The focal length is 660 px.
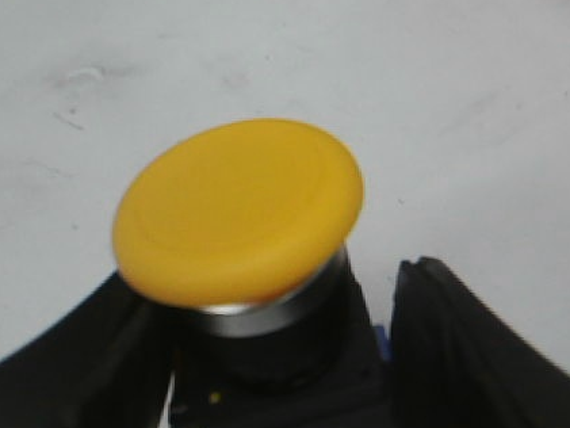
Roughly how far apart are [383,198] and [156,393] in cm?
12.0

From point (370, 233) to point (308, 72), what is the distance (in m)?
0.067

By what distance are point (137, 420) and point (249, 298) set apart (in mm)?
23

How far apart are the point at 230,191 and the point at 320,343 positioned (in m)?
0.028

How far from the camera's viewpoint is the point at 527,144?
0.222 meters

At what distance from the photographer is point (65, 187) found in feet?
0.676

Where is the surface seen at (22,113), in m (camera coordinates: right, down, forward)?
(-0.086, -0.033, 0.219)

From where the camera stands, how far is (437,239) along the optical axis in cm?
20.3

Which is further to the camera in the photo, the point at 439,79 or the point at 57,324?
the point at 439,79

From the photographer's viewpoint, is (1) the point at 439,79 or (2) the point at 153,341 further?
(1) the point at 439,79

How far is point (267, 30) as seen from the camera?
0.243m

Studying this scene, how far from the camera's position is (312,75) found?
0.234 meters

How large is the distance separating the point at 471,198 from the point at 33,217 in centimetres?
13.5

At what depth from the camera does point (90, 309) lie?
0.097 m

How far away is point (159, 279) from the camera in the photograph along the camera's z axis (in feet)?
0.307

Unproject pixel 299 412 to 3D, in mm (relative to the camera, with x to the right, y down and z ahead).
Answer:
(2, 32, 113)

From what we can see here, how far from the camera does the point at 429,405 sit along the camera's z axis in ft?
0.340

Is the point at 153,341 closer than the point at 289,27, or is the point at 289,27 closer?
the point at 153,341

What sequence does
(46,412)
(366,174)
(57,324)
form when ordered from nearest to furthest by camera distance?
(46,412)
(57,324)
(366,174)

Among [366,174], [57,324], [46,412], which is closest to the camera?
[46,412]

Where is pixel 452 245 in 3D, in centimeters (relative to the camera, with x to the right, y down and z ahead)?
(5.1, 1.0, 20.2)

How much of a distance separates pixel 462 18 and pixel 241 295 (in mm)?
195

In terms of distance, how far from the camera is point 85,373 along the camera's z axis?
81mm
